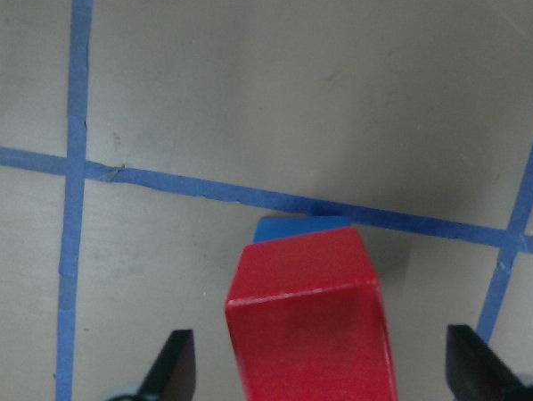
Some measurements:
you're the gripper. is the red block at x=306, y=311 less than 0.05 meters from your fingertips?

Yes.

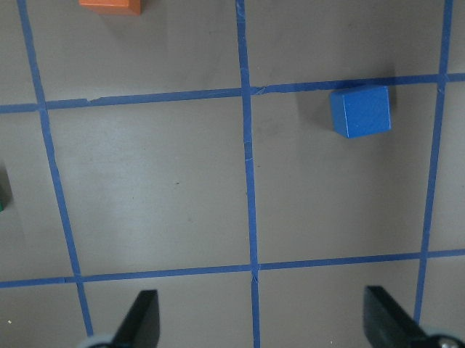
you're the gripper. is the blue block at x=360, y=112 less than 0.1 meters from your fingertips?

No.

